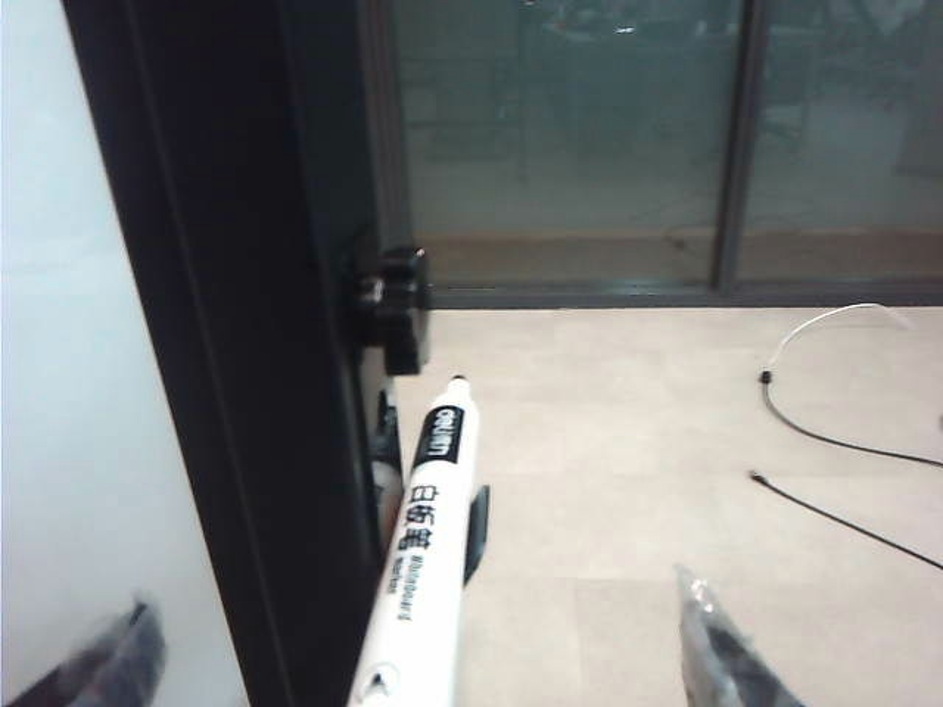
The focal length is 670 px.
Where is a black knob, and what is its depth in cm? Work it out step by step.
Position in the image: (394, 298)
Edge pixels: (391, 250), (399, 373)
Size in pixels = sqrt((399 - 391)^2 + (373 - 250)^2) = 123 px
True size: about 2.1 cm
Depth = focal length * true size / size in pixels = 670 * 2.1 / 123 = 11.4 cm
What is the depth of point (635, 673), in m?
1.036
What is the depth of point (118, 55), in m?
0.088
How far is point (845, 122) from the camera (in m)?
1.922
